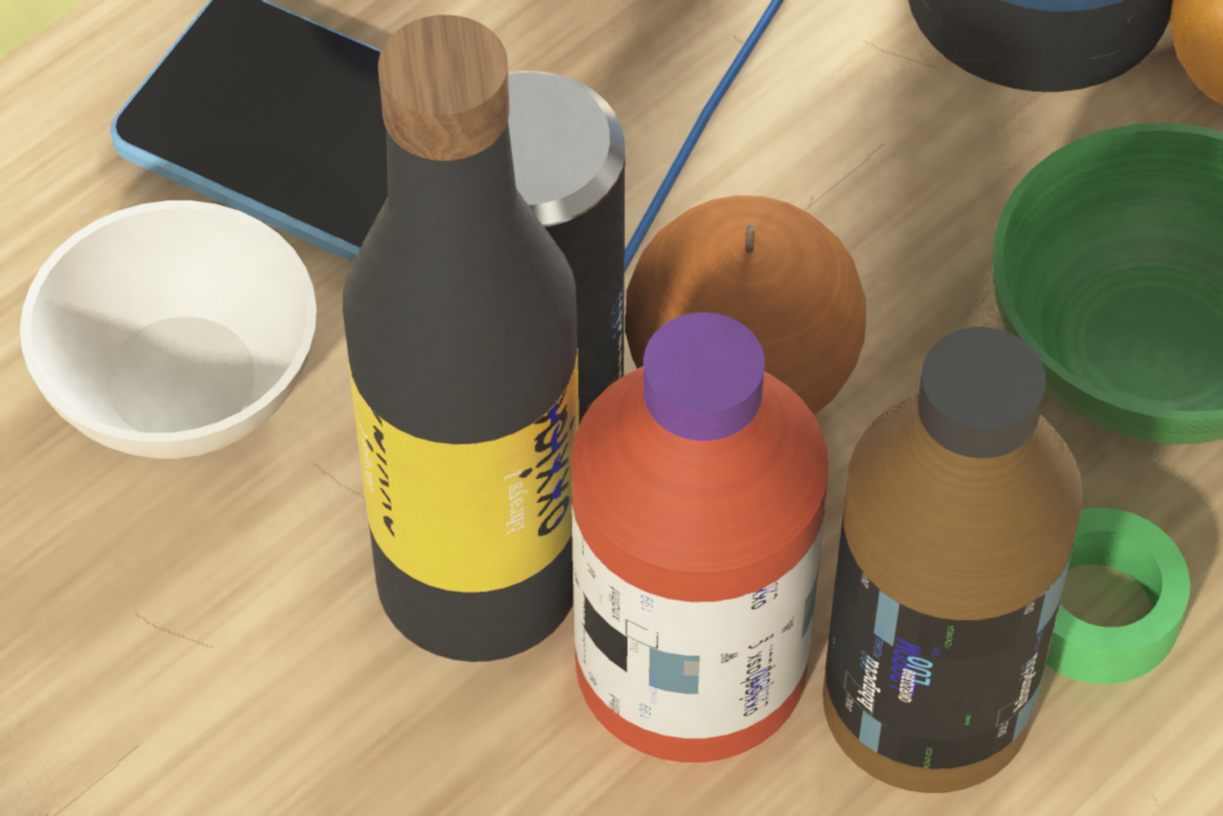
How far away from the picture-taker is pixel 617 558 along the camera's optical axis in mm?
815

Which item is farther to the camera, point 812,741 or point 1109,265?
point 1109,265

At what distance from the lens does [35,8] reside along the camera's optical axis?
202.1 cm

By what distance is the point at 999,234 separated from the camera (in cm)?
94.1

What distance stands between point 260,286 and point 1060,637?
26.4cm

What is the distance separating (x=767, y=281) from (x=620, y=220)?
0.202ft

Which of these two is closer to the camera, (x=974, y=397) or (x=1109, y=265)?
(x=974, y=397)

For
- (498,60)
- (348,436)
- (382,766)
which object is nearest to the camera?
(498,60)

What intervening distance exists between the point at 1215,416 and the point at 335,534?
0.26 m

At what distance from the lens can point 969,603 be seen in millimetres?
800

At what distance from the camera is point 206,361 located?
0.96 m

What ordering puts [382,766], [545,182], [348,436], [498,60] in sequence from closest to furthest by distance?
[498,60], [545,182], [382,766], [348,436]

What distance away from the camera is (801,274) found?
0.91 meters

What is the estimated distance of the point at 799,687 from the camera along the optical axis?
89.5 centimetres

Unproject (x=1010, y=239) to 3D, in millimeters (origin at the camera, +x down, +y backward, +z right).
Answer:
(-51, -951, 120)

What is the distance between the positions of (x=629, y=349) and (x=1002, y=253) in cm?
11.9

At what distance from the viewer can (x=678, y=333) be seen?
79.0 cm

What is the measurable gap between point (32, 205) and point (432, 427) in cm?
24.6

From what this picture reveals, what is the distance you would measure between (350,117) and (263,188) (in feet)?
0.13

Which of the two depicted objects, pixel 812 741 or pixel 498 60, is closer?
pixel 498 60

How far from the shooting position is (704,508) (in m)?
0.80

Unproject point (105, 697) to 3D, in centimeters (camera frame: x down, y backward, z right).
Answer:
(8.3, -90.5, -14.4)

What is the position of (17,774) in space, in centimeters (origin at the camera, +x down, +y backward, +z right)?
(10.3, -89.1, -16.7)
